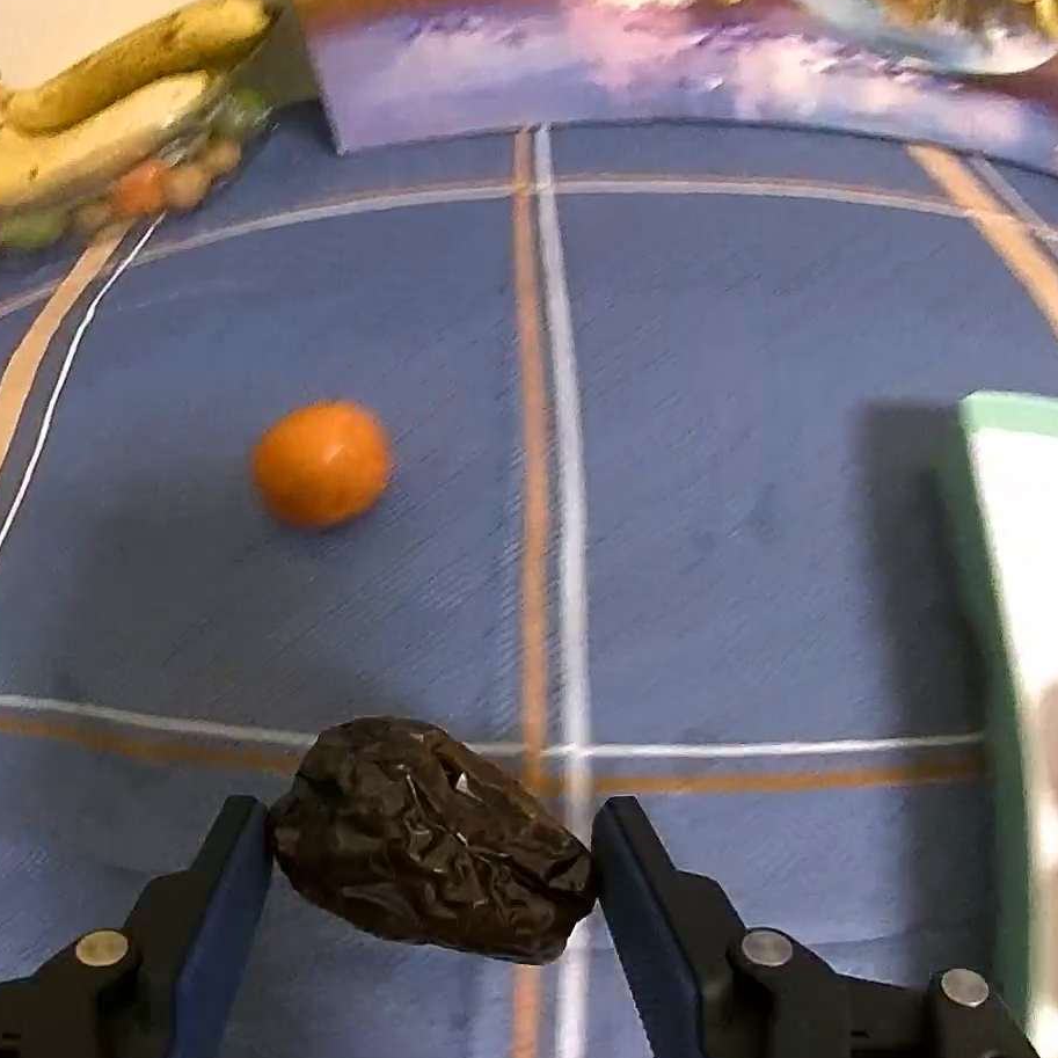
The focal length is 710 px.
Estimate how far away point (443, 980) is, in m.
0.138
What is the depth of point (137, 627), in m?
0.194
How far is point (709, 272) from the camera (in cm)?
20.5
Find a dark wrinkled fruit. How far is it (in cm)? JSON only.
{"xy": [435, 839], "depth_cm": 10.4}
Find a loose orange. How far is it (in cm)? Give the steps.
Location: (321, 462)
Edges: (259, 496), (386, 433)
Apparent size = √((386 − 259)² + (496 − 433)²) = 142 px
Actual size ≈ 3.7 cm
Depth = focal length × actual size ÷ apparent size = 710 × 3.7 ÷ 142 = 18.5 cm
